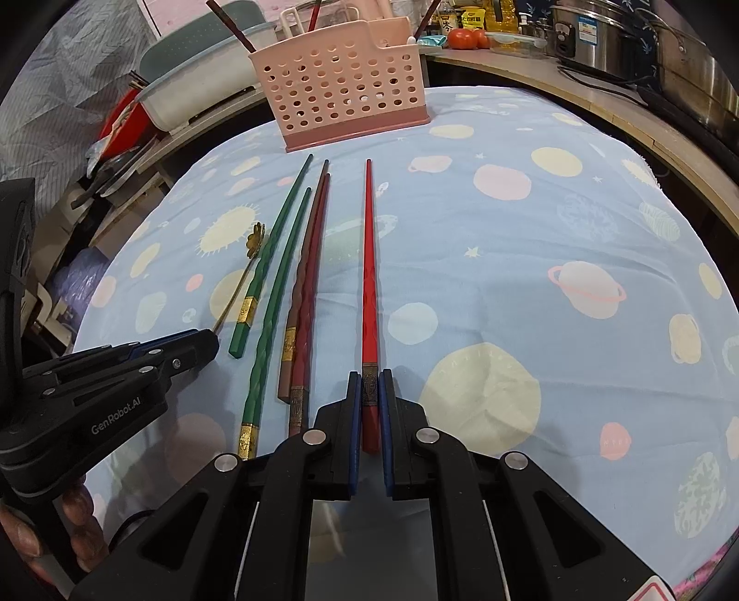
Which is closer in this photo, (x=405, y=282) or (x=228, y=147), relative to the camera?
(x=405, y=282)

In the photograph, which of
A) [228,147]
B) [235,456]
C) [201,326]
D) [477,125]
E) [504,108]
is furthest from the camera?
[228,147]

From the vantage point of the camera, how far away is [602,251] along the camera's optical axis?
0.457ft

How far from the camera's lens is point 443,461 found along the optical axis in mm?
65

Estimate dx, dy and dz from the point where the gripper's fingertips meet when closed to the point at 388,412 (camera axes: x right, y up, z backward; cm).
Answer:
(0.4, 0.3, 3.8)

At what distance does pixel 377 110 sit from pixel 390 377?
306mm

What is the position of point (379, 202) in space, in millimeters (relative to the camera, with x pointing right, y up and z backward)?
(6, 81, -205)

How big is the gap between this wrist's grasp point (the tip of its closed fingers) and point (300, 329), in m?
0.051

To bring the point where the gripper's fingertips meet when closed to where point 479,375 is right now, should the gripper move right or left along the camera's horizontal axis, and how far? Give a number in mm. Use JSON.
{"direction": "right", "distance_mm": 47}

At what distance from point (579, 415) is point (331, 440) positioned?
10.5 cm

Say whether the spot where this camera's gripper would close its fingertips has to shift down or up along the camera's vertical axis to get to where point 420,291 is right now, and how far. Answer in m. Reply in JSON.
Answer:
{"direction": "up", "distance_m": 0.047}

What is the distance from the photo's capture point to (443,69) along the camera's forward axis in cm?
53.6

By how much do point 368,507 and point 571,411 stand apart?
0.316ft

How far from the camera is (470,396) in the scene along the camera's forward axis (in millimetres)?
115

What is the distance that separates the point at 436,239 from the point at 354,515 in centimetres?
15.5

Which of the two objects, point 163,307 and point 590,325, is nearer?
point 590,325

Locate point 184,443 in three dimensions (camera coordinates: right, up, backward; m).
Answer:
(-0.109, -0.077, -0.128)

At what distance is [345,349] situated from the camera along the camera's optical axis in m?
0.142

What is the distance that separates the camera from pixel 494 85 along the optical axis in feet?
1.363

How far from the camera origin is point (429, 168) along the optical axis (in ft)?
0.722

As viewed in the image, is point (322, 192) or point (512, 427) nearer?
point (512, 427)

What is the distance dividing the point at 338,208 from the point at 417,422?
175mm

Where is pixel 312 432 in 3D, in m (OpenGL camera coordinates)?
(-0.017, -0.035, -0.076)

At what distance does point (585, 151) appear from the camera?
0.675 feet

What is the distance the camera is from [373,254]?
17.2 centimetres

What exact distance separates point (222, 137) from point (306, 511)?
786 millimetres

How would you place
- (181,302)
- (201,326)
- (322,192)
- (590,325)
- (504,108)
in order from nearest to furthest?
(590,325), (201,326), (181,302), (322,192), (504,108)
